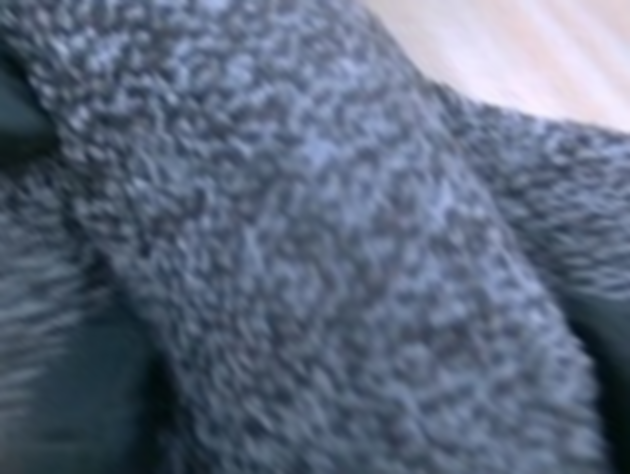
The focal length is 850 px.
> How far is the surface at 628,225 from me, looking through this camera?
Approximately 0.104 metres.
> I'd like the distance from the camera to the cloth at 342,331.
Approximately 0.069 metres.
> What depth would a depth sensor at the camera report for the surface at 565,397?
Approximately 0.070 metres.
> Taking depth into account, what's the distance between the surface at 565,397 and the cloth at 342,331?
Approximately 0.019 metres.
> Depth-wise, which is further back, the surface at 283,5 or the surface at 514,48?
The surface at 514,48.
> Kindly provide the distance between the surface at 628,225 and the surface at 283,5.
Approximately 0.051 metres.
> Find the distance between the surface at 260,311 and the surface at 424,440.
Approximately 0.017 metres.
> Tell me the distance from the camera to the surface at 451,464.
Approximately 0.066 metres.
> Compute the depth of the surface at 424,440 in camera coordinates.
Approximately 0.067 metres.
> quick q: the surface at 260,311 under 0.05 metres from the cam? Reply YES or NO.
NO.
